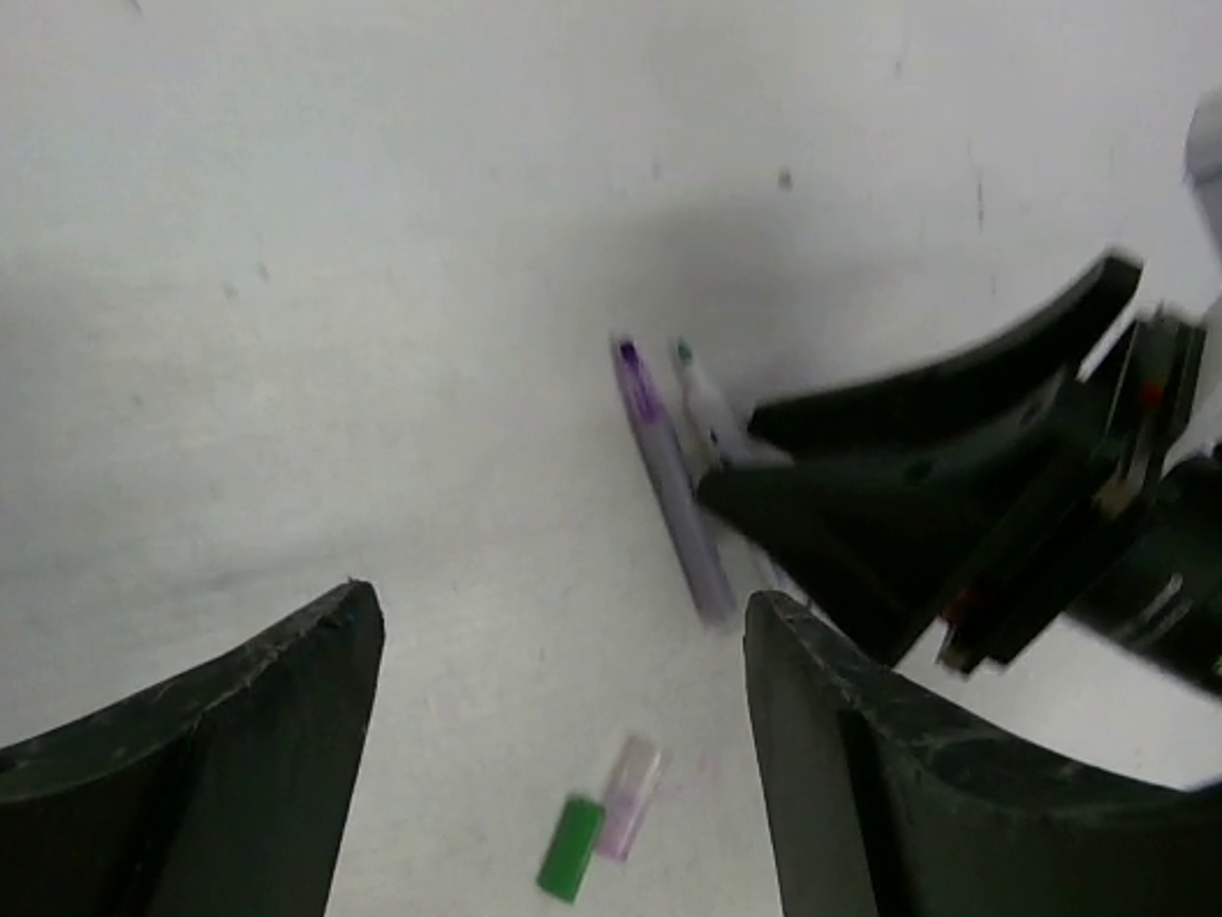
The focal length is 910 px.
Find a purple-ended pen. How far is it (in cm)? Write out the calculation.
Pixel: (651, 427)
Edge pixels: (620, 339), (722, 622)
Span in the image = sqrt((722 - 620)^2 + (622 - 339)^2) = 301 px
Real span: about 10.3 cm
Distance from the camera = focal length * real span / span in the image = 910 * 10.3 / 301 = 31.1 cm
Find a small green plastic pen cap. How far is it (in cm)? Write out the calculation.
Pixel: (565, 867)
Edge pixels: (553, 895), (589, 800)
Span in the image = sqrt((589 - 553)^2 + (895 - 800)^2) = 102 px
Real span: about 3.2 cm
Distance from the camera = focal length * real span / span in the image = 910 * 3.2 / 102 = 28.5 cm
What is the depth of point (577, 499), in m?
0.282
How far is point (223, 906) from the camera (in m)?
0.090
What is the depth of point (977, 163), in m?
0.371
